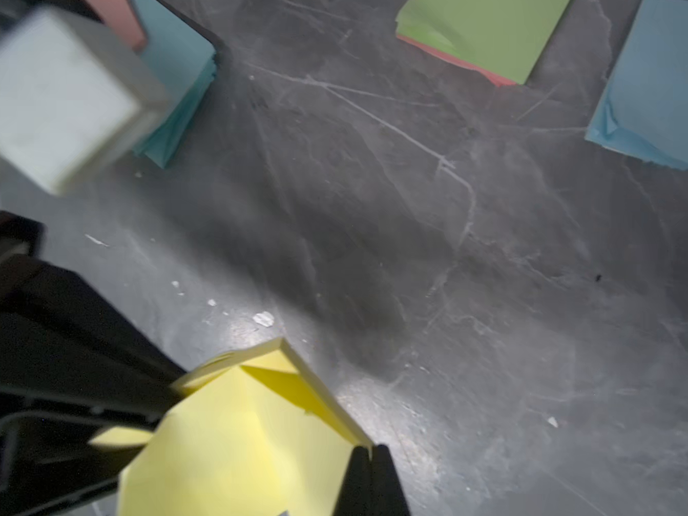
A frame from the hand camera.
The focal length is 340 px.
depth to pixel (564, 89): 7.1 in
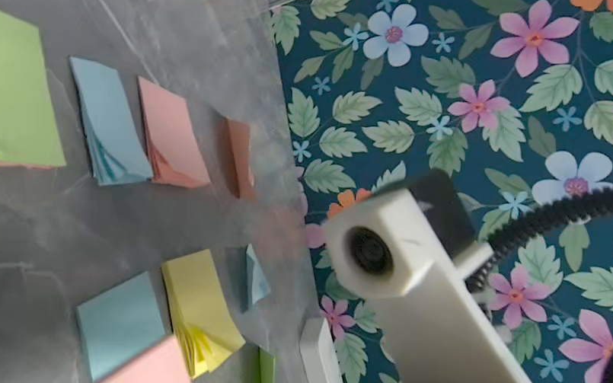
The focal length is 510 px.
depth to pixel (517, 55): 31.3 in
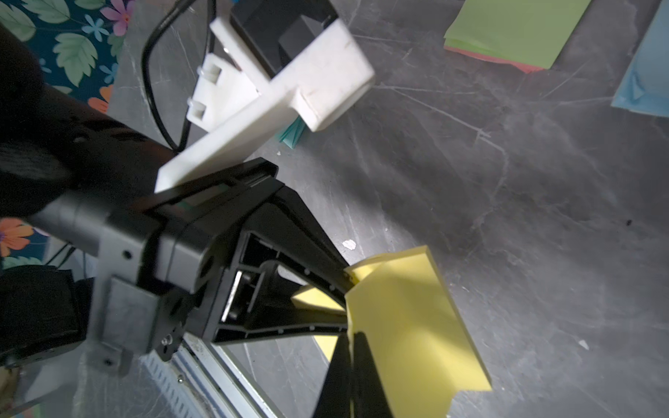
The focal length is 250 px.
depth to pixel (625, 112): 5.7 in
